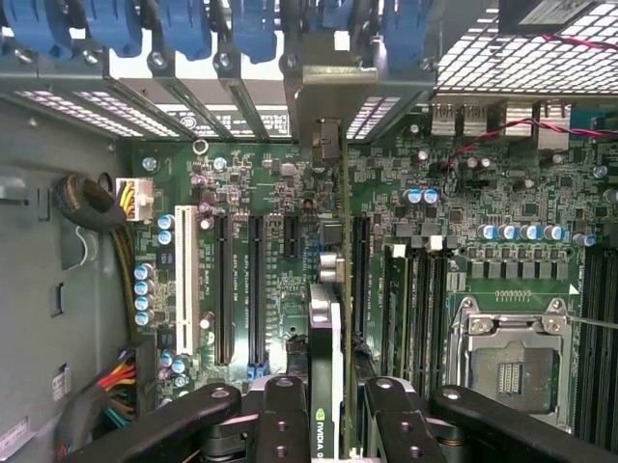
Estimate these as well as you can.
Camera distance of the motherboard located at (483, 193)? around 22.8 centimetres
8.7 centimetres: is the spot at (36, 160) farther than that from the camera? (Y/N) Y
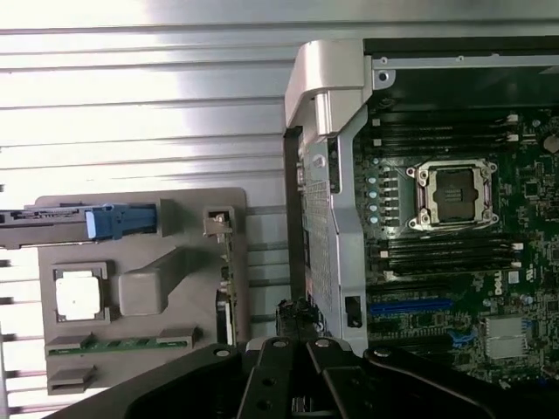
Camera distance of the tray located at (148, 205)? around 31.9 centimetres
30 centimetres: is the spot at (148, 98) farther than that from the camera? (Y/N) Y
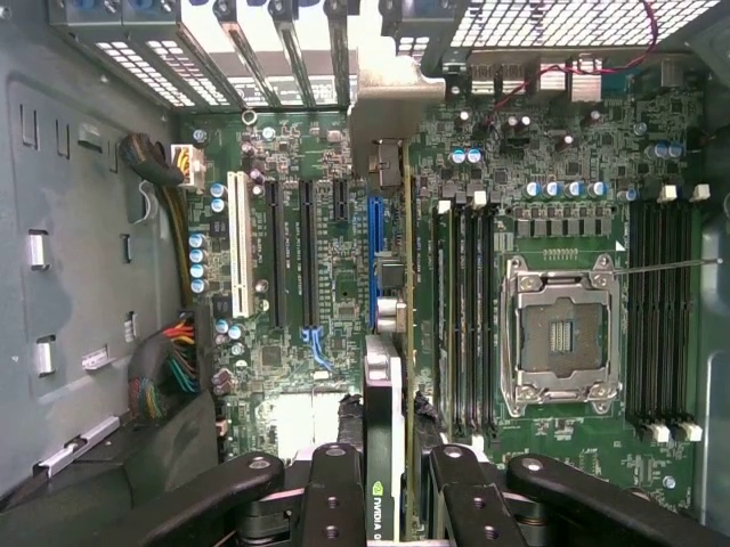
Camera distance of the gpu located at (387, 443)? around 13.2 centimetres
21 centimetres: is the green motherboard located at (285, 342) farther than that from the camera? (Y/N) Y
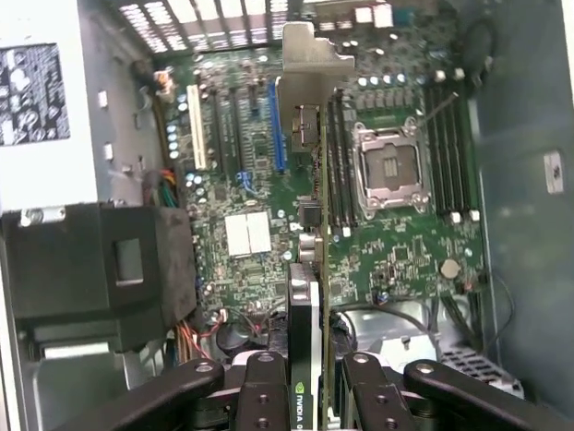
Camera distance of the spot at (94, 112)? around 25.0 centimetres
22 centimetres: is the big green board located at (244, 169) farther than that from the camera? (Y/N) Y
